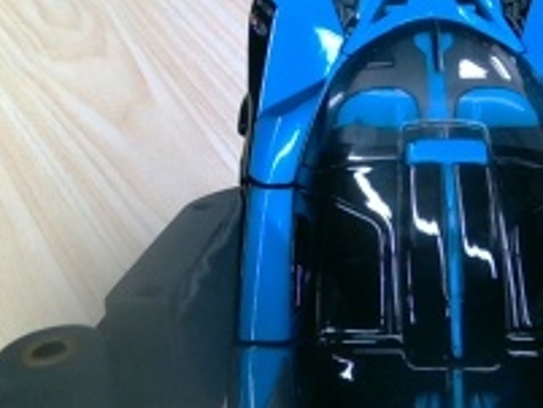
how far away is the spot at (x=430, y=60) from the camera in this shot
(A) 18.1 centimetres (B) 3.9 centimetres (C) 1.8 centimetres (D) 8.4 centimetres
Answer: (D)
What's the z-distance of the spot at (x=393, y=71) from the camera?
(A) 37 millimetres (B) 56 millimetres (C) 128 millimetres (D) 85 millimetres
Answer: (D)
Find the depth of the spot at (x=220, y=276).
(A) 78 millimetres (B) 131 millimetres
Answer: (A)
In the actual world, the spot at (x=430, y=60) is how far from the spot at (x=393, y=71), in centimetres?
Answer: 0.6 centimetres.
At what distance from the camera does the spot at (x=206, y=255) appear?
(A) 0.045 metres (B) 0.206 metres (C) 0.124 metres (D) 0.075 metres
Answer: (D)
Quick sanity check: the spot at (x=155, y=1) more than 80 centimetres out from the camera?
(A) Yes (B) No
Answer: (B)
